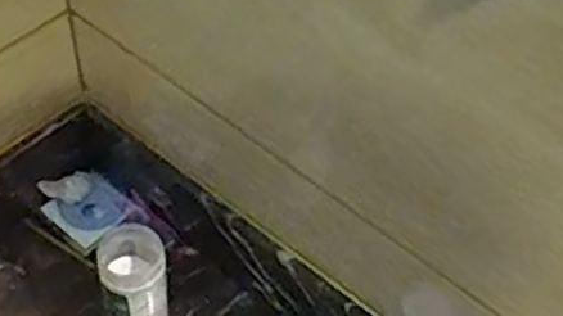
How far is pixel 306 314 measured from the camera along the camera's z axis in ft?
2.576

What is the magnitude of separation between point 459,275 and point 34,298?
0.440 meters

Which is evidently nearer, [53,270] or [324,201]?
[324,201]

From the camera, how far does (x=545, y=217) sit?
54.0 cm

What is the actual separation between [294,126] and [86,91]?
0.926ft

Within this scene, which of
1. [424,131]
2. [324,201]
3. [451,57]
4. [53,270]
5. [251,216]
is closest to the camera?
[451,57]

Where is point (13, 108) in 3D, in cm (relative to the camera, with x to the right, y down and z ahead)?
(-26.0, -4.8, 80.1)

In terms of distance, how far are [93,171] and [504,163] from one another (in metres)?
0.518

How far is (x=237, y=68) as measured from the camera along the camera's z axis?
685 mm

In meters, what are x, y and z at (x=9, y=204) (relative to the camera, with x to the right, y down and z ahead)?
(-0.288, 0.050, 0.874)

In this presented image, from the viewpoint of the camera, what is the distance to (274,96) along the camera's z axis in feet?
2.194

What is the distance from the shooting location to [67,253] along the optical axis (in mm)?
865

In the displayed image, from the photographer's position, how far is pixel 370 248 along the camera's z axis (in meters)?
0.687

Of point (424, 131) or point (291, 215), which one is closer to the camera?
point (424, 131)

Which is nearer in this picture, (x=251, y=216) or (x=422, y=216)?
(x=422, y=216)

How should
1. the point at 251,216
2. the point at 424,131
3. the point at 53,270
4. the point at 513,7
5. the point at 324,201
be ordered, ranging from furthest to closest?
the point at 53,270
the point at 251,216
the point at 324,201
the point at 424,131
the point at 513,7

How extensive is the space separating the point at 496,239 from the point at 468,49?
0.499 feet

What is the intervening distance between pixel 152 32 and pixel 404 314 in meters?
0.327

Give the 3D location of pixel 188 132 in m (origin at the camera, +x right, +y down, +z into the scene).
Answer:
(-0.087, -0.023, 0.772)

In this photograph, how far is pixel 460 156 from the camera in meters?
0.559

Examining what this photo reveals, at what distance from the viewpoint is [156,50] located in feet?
2.425

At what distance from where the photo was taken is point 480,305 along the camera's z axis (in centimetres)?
63.6

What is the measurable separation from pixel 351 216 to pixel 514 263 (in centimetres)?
14.5
